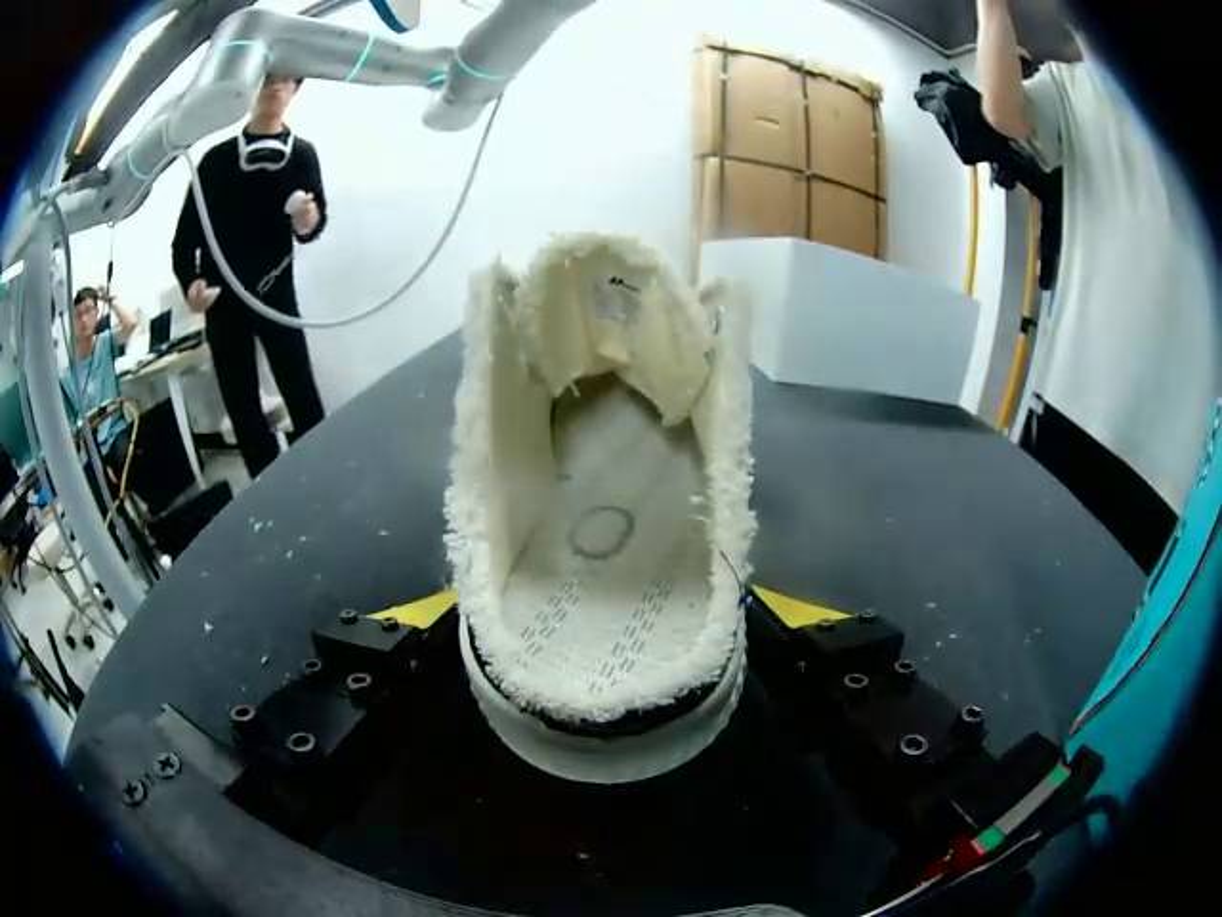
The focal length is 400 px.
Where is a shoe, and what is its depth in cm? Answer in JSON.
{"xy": [600, 524], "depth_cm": 15.0}
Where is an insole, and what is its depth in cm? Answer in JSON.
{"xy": [604, 600], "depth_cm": 11.6}
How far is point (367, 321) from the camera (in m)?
1.482
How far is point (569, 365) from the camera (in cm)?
17.4
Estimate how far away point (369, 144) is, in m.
1.099
